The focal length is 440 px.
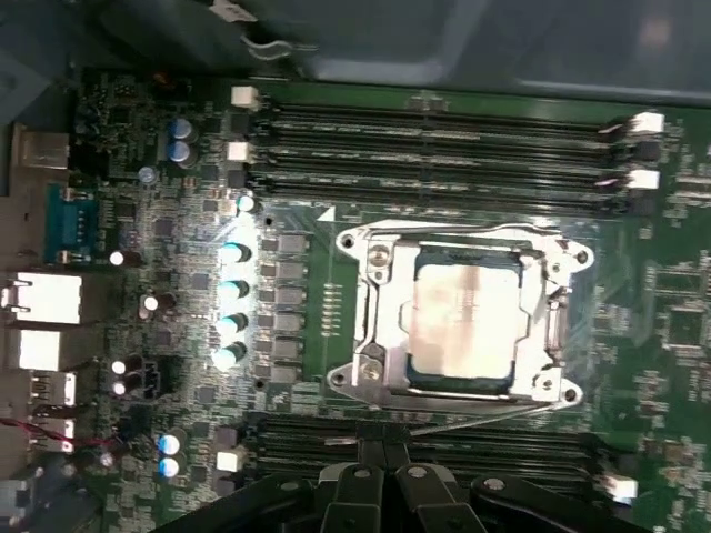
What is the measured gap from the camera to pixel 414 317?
6.82 inches

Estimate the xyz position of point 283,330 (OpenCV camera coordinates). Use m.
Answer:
(-0.028, 0.023, 0.175)

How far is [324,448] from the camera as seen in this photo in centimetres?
17.8

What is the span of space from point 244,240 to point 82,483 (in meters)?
0.123

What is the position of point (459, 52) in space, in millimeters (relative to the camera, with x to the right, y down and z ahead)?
(36, -76, 151)

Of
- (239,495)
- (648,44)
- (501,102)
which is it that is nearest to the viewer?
(239,495)

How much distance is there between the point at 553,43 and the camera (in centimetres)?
14.1

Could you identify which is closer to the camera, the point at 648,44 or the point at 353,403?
the point at 648,44

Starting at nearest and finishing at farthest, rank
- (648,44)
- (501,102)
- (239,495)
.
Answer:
(239,495) → (648,44) → (501,102)

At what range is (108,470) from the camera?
0.600ft

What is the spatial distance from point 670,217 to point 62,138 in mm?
236

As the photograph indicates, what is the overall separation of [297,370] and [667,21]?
16.7cm

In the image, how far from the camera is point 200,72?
0.177m

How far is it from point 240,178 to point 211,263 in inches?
1.60

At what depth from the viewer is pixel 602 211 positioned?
6.89 inches

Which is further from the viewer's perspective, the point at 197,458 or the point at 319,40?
the point at 197,458

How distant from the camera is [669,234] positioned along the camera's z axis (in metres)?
0.179

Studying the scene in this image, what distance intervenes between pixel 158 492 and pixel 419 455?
0.364 feet

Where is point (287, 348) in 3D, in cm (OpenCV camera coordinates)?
(-2.7, 3.0, 17.4)

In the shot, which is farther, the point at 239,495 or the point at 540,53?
the point at 540,53

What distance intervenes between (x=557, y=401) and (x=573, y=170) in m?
0.094

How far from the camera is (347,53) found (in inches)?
6.42

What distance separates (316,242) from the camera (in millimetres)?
180
